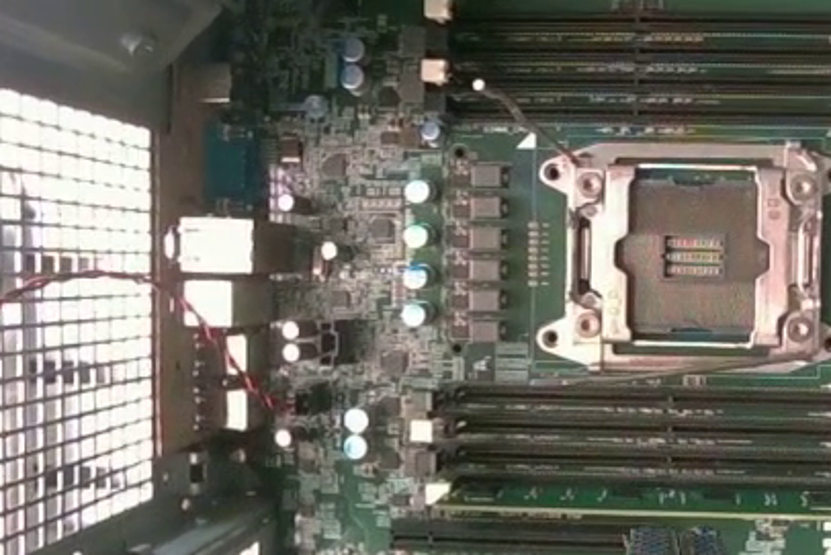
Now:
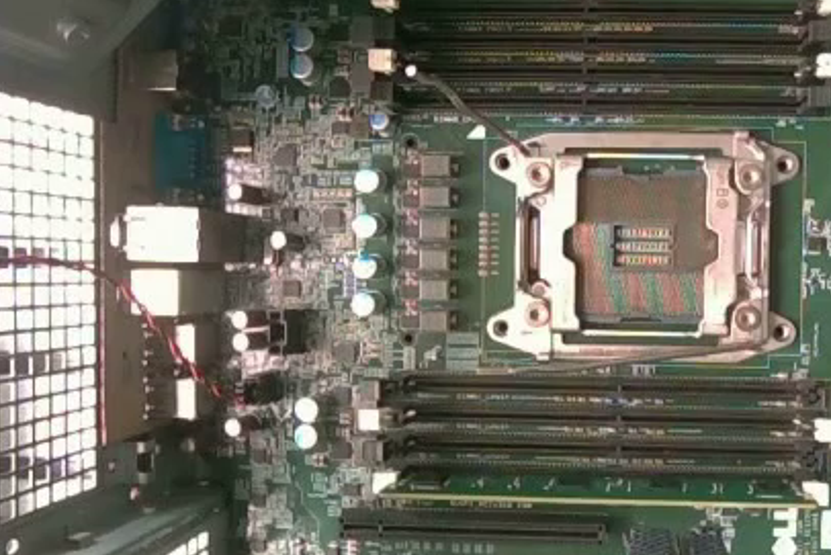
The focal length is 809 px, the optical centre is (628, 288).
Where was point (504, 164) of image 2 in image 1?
[554, 175]
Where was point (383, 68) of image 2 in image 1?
[435, 79]
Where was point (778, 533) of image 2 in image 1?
[828, 544]
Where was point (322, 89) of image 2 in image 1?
[371, 99]
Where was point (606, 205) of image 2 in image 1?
[657, 216]
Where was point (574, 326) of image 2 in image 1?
[625, 337]
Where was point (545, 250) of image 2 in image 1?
[596, 261]
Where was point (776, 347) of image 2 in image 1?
[827, 357]
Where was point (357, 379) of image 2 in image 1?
[405, 390]
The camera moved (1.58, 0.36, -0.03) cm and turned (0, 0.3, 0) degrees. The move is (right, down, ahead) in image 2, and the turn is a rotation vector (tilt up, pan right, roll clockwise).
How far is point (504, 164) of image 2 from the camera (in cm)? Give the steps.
Same point in image 1: (554, 175)
Lens distortion: small
Corrected for the turn = (554, 175) rotated by (0, -0.3, 0) degrees = (550, 175)
Shift in x = 550 − 504 = 46 px
Pixels from centre = 550 − 628 = -78 px
Depth = (focal length × move right − pixels from centre × move ahead) ÷ shift = (809 × 1.58 − (-78) × (-0.03)) ÷ 46 = (1278.22 − 2.34) ÷ 46 = 1275.88 ÷ 46 = 27.7 cm
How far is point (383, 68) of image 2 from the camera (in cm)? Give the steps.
Same point in image 1: (435, 79)
Lens distortion: small
Corrected for the turn = (435, 79) rotated by (0, -0.3, 0) degrees = (431, 79)
Shift in x = 431 − 383 = 48 px
Pixels from centre = 431 − 628 = -197 px
Depth = (focal length × move right − pixels from centre × move ahead) ÷ shift = (809 × 1.58 − (-197) × (-0.03)) ÷ 48 = (1278.22 − 5.91) ÷ 48 = 1272.31 ÷ 48 = 26.5 cm
